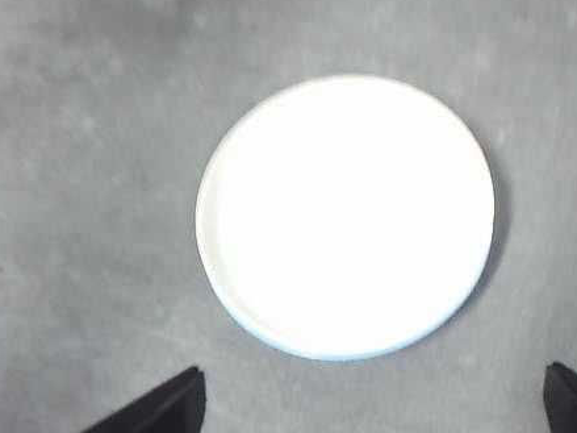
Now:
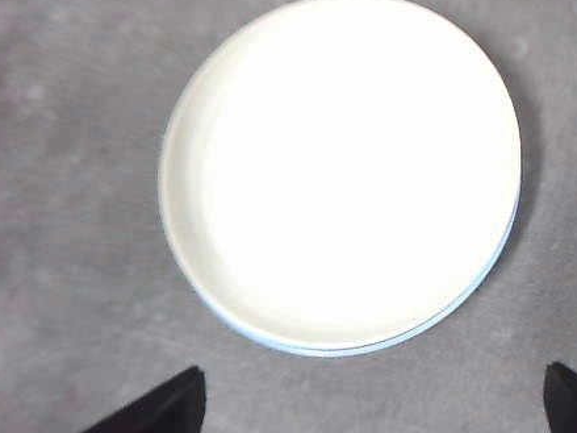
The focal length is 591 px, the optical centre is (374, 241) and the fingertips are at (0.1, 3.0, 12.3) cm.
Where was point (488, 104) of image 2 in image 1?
[471, 174]
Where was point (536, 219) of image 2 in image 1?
[501, 271]
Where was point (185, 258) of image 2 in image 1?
[210, 267]
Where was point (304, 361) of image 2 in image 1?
[299, 364]
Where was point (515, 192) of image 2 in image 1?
[487, 244]
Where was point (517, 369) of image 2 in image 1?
[476, 387]
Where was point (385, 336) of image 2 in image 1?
[371, 349]
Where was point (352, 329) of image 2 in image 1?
[342, 343]
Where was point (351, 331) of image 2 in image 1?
[340, 344]
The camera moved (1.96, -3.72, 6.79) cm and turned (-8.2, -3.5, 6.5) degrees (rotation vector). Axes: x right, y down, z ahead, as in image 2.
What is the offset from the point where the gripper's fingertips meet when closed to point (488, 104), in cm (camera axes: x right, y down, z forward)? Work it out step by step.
Same point in image 1: (471, 174)
Lens distortion: small
Without the rotation = (471, 174) rotated by (8.2, 3.5, -6.5) degrees = (498, 72)
Shift in y = 72 - 104 = -32 px
Pixels from centre = 72 - 241 = -169 px
Depth = (focal length * move down - pixels from centre * move ahead) / shift = (591 * (-3.72) - (-169) * 6.79) / (-32) = (-2198.52 - (-1147.51)) / (-32) = -1051.01 / (-32) = 32.8 cm
Right of the camera = (x - centre x) * depth / focal length = (488 - 374) * 32.8 / 591 = 6.3 cm
Down from the camera = (y - centre y) * depth / focal length = (104 - 241) * 32.8 / 591 = -7.6 cm
Offset = (right, down, depth) - fingertips = (6.3, -7.6, 32.8) - (0.1, 3.0, 12.3) = (6.2, -10.6, 20.5) cm
Between the fingers? no
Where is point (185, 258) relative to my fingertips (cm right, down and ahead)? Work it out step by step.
Same point in image 1: (210, 267)
Lens distortion: small
Without the rotation = (210, 267) rotated by (8.2, 3.5, -6.5) degrees = (247, 199)
Shift in x = 247 - 185 = 62 px
Pixels from centre = 247 - 374 = -127 px
Depth = (focal length * move right - pixels from centre * move ahead) / shift = (591 * 1.96 - (-127) * 6.79) / 62 = (1158.36 - (-862.33)) / 62 = 2020.69 / 62 = 32.6 cm
Right of the camera = (x - centre x) * depth / focal length = (185 - 374) * 32.6 / 591 = -10.4 cm
Down from the camera = (y - centre y) * depth / focal length = (258 - 241) * 32.6 / 591 = 0.9 cm
Offset = (right, down, depth) - fingertips = (-10.4, 0.9, 32.6) - (0.1, 3.0, 12.3) = (-10.5, -2.1, 20.3) cm
Between the fingers? no
